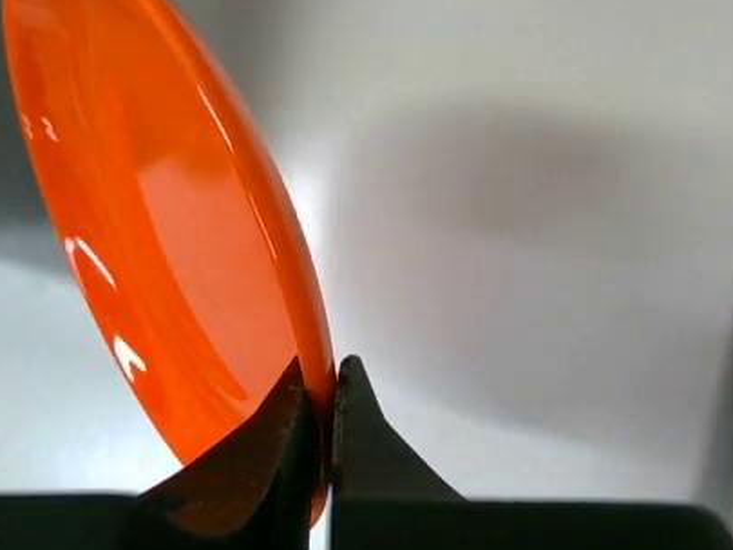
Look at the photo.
1. Distance of point (277, 199) from the lens in centimeters?
11.8
2. Distance of point (133, 274) from the lens in centimeters?
21.3
3. Distance of point (485, 154) from the lens in centimeters?
34.1
4. Distance of point (665, 122) from the lens in centimeters?
32.3
